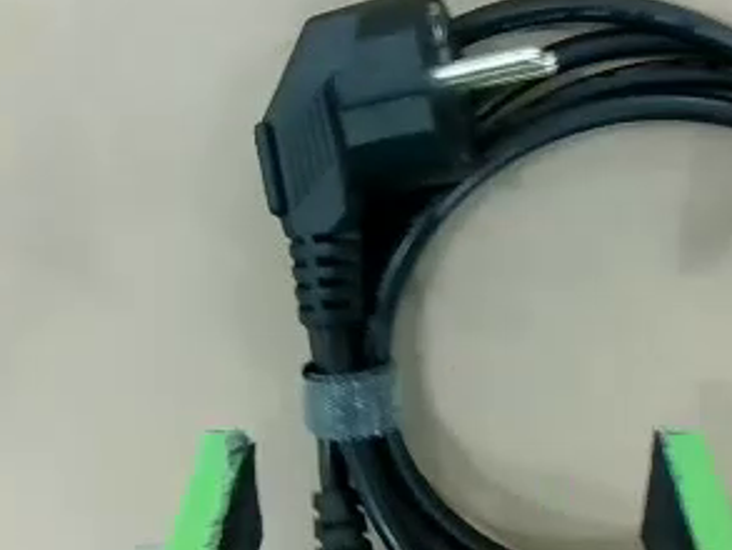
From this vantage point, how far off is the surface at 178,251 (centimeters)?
19.8
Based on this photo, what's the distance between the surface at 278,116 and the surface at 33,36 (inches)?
2.7
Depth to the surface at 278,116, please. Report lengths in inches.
6.5
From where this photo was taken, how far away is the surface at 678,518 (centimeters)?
11.8
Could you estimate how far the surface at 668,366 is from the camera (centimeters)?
19.4
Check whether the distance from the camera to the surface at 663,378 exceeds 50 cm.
no
